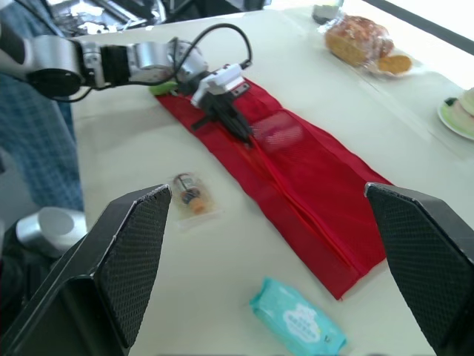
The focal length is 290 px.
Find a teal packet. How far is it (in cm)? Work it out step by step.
Location: (300, 324)
Opposite edges: (279, 338), (312, 305)
Size in the image = sqrt((312 - 279)^2 + (338 - 305)^2) = 47 px
Real size ≈ 4.8 cm
Depth = focal length * real size / size in the image = 290 * 4.8 / 47 = 29.6 cm
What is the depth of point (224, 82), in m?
0.448
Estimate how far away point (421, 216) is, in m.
0.071
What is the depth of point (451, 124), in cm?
54.0
